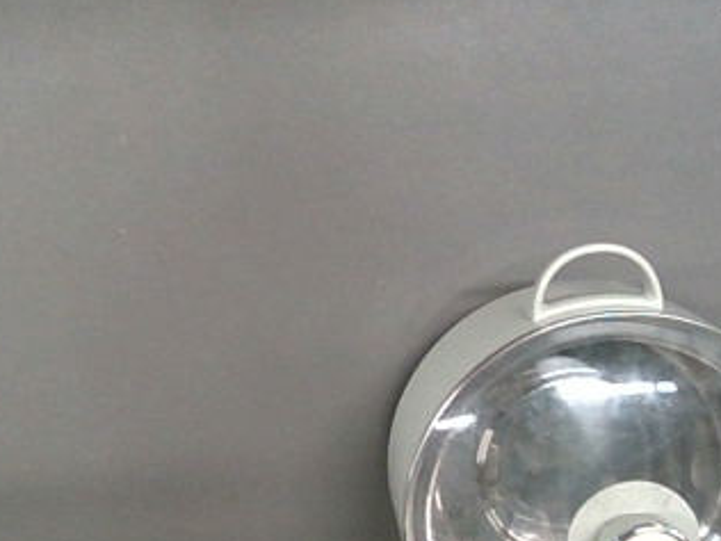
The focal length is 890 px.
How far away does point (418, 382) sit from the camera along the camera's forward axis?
0.566 metres

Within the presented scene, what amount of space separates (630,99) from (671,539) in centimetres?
29.6

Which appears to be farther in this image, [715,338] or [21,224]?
[21,224]

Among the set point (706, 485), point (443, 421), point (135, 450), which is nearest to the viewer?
point (443, 421)

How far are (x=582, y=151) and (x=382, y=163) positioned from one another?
13.3 cm

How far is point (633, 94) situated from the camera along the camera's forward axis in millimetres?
603

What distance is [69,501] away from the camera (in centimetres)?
62.1

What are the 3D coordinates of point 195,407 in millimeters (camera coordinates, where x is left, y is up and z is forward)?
(118, -97, 616)

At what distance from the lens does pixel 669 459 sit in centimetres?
58.5

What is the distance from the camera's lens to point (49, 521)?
62.1 cm

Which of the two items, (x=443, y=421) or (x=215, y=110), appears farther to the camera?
(x=215, y=110)

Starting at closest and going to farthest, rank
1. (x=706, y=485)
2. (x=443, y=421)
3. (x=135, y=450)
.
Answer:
(x=443, y=421) < (x=706, y=485) < (x=135, y=450)

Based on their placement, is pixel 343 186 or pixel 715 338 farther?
pixel 343 186

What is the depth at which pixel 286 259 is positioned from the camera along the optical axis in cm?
60.8

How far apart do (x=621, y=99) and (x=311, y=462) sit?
1.061 ft

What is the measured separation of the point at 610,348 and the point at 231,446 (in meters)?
0.266

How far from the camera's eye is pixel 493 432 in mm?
582

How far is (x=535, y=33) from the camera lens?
1.961ft

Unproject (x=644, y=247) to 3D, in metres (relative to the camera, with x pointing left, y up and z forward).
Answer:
(-0.191, 0.014, 0.613)

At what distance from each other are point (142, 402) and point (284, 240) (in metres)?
0.153

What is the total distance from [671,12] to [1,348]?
1.662 ft

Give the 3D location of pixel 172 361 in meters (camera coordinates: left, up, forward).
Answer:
(0.133, -0.064, 0.612)

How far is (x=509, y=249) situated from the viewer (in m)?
0.611
